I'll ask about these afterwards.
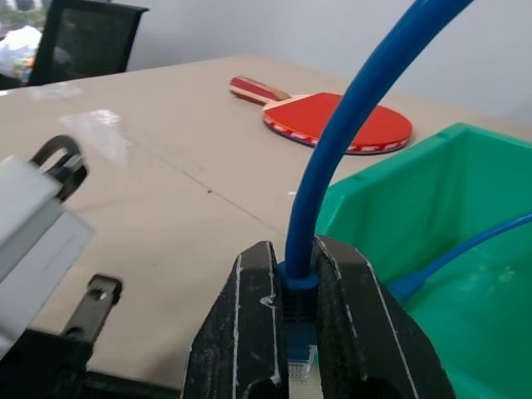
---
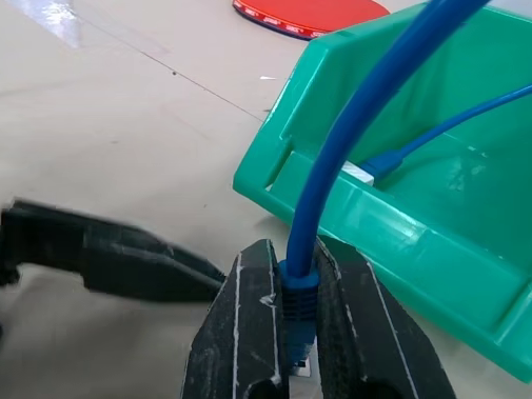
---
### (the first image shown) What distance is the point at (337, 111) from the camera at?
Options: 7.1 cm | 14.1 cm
7.1 cm

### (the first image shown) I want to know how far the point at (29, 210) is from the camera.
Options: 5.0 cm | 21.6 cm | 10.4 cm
10.4 cm

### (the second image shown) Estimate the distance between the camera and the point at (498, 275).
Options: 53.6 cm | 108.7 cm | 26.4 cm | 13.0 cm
13.0 cm

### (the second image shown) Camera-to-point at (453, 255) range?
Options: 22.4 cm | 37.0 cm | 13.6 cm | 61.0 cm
13.6 cm

